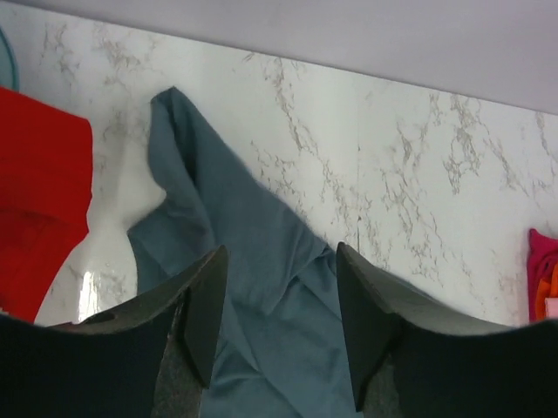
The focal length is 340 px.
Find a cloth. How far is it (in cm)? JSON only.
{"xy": [47, 143], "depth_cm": 21.8}
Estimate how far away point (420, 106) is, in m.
0.44
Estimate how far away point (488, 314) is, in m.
0.47
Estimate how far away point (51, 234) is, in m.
0.23
